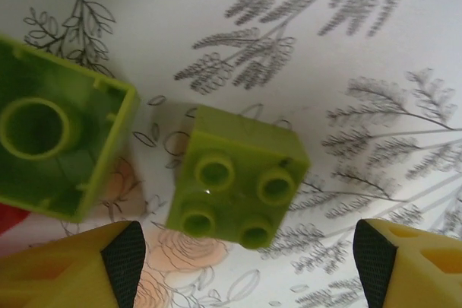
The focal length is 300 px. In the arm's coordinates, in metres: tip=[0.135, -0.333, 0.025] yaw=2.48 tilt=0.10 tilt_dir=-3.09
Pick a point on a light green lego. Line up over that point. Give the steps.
Light green lego: pixel (236, 179)
Spot straight below the gripper: (248, 234)
Error right in the picture ≈ -0.004 m
Error up in the picture ≈ 0.026 m
Picture right, in the arm's axes = (cos(yaw), sin(yaw)) = (cos(2.48), sin(2.48)) = (-0.789, 0.614)
Picture up, in the arm's axes = (-sin(yaw), cos(yaw)) = (-0.614, -0.789)
Move = error right × picture right + error up × picture up = -0.004 × (-0.789, 0.614) + 0.026 × (-0.614, -0.789) = (-0.013, -0.023) m
Goal = tip + move = (0.135, -0.333) + (-0.013, -0.023) = (0.122, -0.356) m
Distance to move = √((-0.013)² + (-0.023)²) = 0.026 m
Lined up before the move (within 0.02 m)? 0.026 ≥ 0.02, so no
